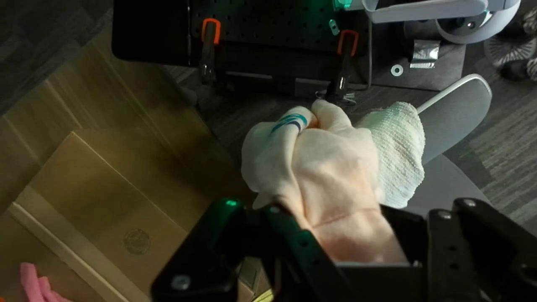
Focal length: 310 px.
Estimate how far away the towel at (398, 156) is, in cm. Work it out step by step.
True size ≈ 13.5 cm
Edges: (383, 110), (411, 196)
Size in the image = √((411 − 383)² + (196 − 110)²) = 90 px
Depth = focal length × true size ÷ size in the image = 310 × 13.5 ÷ 90 = 46.5 cm
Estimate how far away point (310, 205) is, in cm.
12.9
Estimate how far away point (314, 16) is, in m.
0.505
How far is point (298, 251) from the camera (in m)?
0.094
